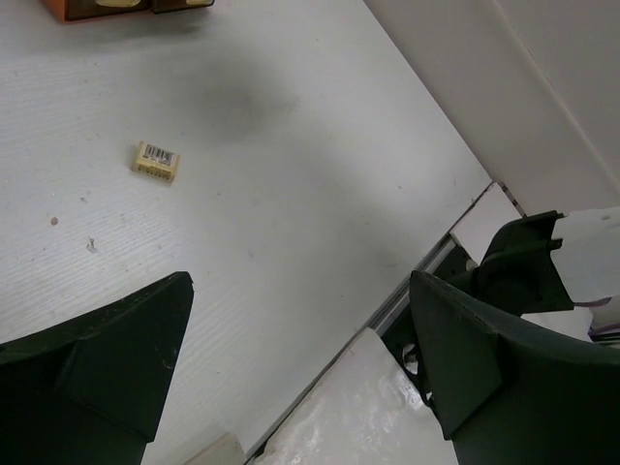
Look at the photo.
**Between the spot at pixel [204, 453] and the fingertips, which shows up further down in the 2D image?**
In the 2D image, the spot at pixel [204, 453] appears further down.

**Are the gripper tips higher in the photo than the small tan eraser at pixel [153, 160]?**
Nope.

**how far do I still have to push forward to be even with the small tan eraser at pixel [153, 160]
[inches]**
The forward distance from the fingertips along the tool axis to the small tan eraser at pixel [153, 160] is 6.0in.

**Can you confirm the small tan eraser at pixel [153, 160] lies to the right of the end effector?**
nope

